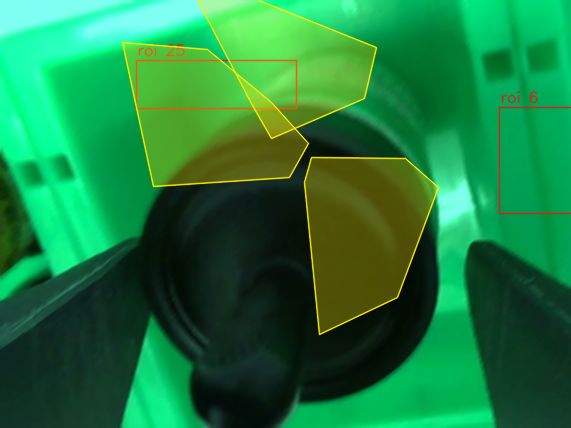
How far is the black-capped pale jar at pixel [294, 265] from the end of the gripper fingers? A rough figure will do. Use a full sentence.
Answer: The Euclidean distance from the gripper fingertips to the black-capped pale jar at pixel [294, 265] is 3 centimeters.
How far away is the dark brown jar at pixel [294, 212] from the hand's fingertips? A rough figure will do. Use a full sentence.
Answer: Measured at the fingertips, my distance to the dark brown jar at pixel [294, 212] is 4 centimeters.
